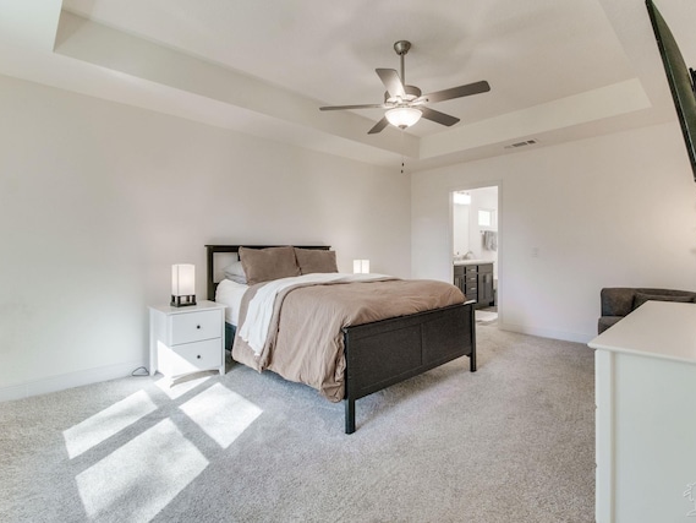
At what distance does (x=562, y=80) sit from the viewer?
346cm

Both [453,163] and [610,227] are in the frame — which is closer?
[610,227]

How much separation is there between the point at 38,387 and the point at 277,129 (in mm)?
3158

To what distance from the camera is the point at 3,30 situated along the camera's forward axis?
2.37 m

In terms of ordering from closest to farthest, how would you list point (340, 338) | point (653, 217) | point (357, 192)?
point (340, 338) → point (653, 217) → point (357, 192)

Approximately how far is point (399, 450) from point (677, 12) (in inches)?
118

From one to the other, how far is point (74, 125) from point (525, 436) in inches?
164

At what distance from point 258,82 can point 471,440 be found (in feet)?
11.6

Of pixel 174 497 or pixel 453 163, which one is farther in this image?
pixel 453 163

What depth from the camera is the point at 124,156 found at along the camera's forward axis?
11.2 feet

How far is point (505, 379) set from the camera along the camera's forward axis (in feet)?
10.5

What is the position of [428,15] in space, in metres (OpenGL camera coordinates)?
(0.57, 1.73, -2.55)

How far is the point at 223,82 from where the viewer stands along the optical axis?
3354 millimetres

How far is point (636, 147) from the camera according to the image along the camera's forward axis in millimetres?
3906

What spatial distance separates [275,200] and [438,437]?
3.24m

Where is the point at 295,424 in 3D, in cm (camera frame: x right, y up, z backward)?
(-35, -108, -245)

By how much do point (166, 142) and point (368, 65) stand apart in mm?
2081

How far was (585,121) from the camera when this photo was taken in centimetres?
374

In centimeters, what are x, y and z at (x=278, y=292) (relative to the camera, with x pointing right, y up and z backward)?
(-58, -26, -307)

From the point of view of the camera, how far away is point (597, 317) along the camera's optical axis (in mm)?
4231

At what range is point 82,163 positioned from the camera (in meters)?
3.20

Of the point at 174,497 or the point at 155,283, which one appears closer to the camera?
the point at 174,497

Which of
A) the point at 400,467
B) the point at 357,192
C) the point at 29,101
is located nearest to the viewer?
the point at 400,467
